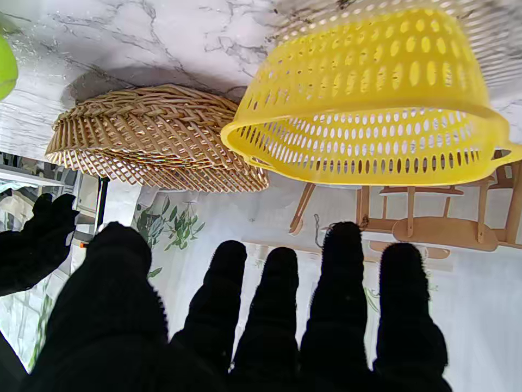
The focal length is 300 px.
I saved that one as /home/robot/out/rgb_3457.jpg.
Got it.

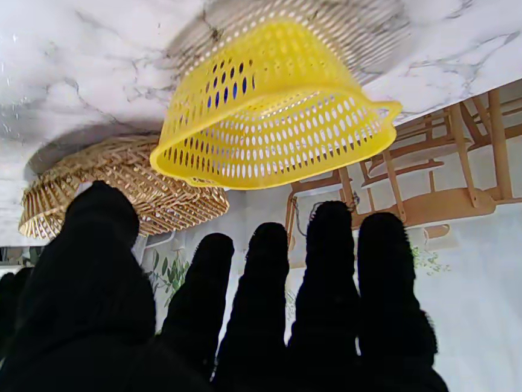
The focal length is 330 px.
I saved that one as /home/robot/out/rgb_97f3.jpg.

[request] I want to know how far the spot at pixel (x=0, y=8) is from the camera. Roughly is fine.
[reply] 173 millimetres
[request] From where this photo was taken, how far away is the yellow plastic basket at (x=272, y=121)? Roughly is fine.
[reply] 332 millimetres
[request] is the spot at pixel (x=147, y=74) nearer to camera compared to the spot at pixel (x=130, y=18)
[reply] no
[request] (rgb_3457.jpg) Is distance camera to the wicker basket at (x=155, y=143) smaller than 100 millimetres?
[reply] no
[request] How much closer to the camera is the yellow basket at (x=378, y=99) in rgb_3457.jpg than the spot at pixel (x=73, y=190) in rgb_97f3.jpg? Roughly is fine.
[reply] 183 millimetres
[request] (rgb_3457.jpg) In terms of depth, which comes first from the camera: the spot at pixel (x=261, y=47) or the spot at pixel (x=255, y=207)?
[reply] the spot at pixel (x=261, y=47)
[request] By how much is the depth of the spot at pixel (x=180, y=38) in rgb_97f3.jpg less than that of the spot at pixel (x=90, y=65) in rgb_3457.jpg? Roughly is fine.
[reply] 50 millimetres
